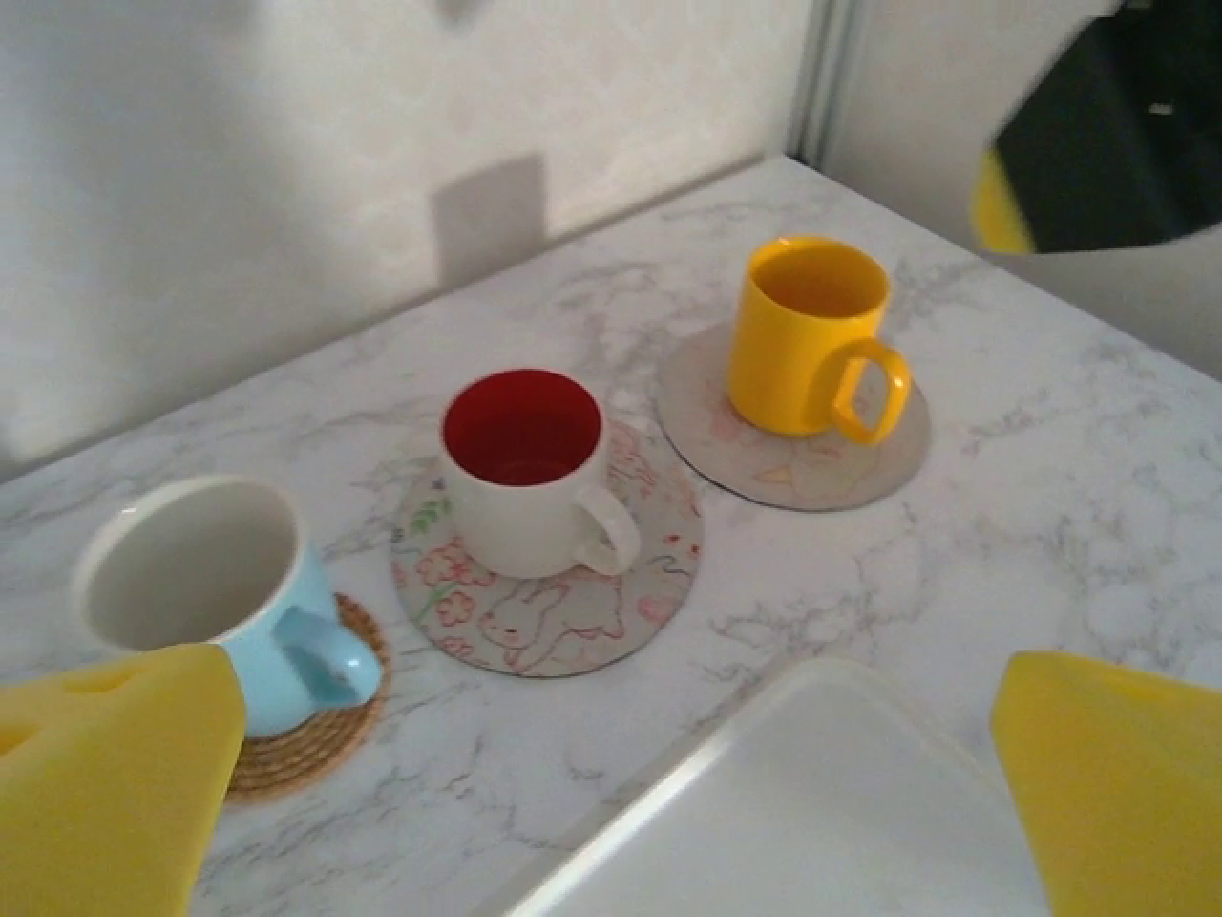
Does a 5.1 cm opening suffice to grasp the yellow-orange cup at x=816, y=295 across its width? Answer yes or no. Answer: no
